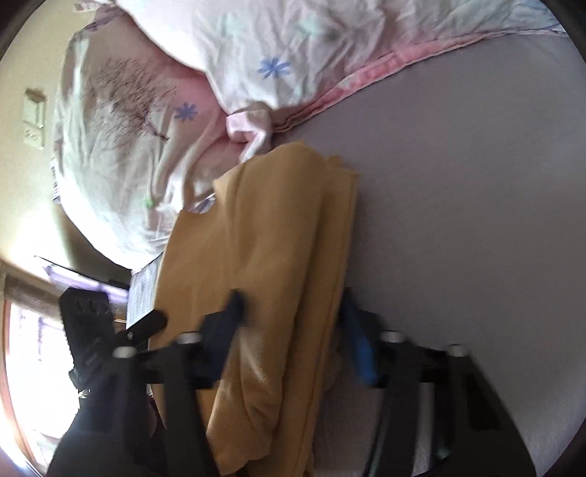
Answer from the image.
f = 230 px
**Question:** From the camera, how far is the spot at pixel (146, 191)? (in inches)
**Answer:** 10.1 inches

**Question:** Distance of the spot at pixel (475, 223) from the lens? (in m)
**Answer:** 0.090 metres

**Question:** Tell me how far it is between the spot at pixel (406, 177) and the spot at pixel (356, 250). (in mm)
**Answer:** 55 millimetres

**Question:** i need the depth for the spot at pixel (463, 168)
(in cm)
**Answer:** 10.0 centimetres

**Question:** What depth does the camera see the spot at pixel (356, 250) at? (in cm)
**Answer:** 13.7 centimetres

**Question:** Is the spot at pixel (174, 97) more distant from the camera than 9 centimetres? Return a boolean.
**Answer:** true

